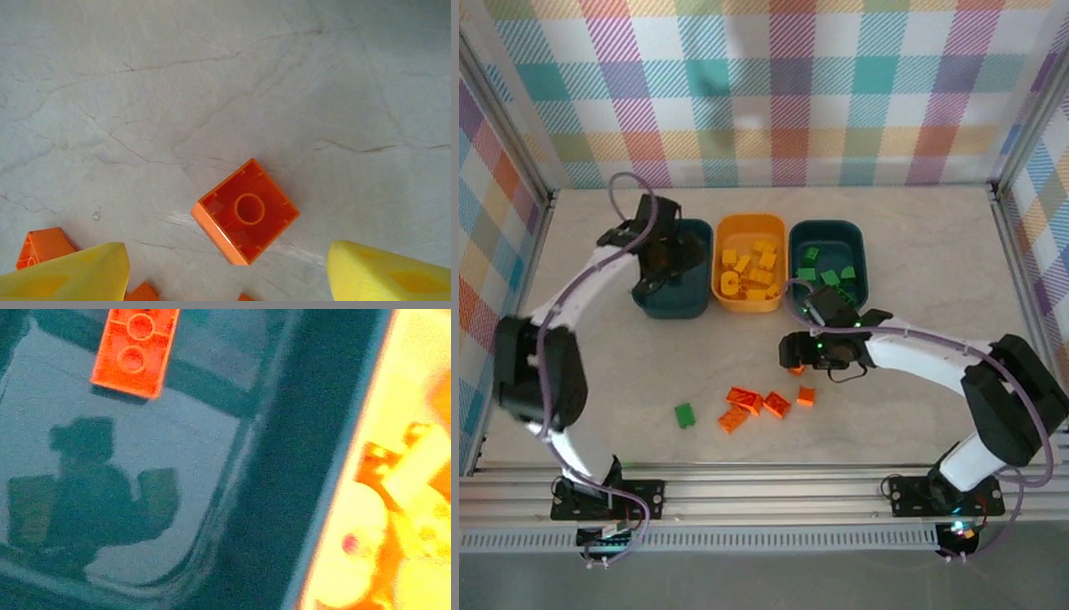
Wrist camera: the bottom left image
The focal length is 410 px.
range to the long orange-red brick at pixel [139, 325] from gripper tips (m): 0.137
